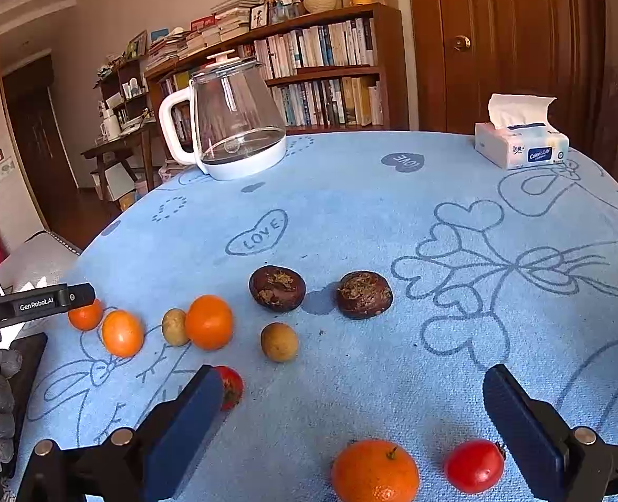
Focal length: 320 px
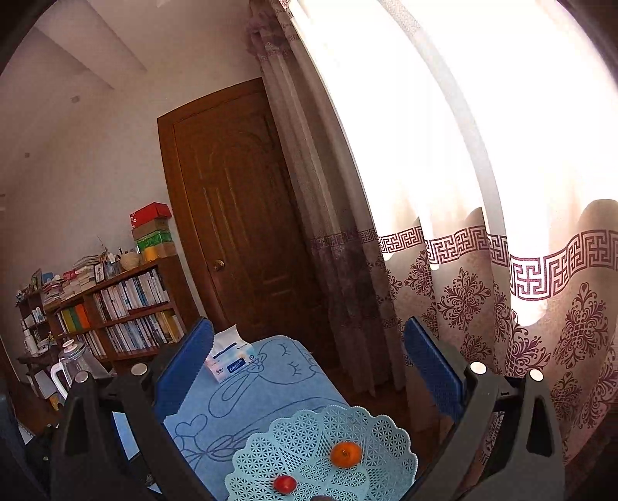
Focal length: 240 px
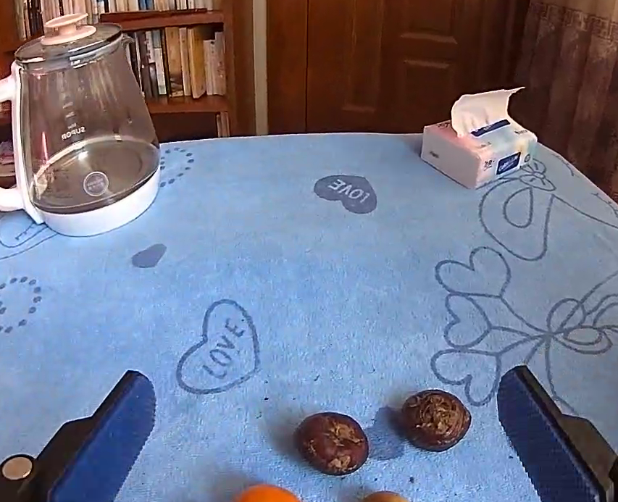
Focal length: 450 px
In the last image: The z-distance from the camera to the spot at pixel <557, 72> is thirty-six inches.
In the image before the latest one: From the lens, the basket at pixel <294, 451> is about nine inches away.
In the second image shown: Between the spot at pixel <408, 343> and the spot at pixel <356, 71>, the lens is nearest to the spot at pixel <408, 343>.
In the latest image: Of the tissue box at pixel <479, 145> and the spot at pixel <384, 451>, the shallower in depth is the spot at pixel <384, 451>.
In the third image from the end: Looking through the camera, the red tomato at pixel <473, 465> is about four inches away.
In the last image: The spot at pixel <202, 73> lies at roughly forty-seven inches from the camera.
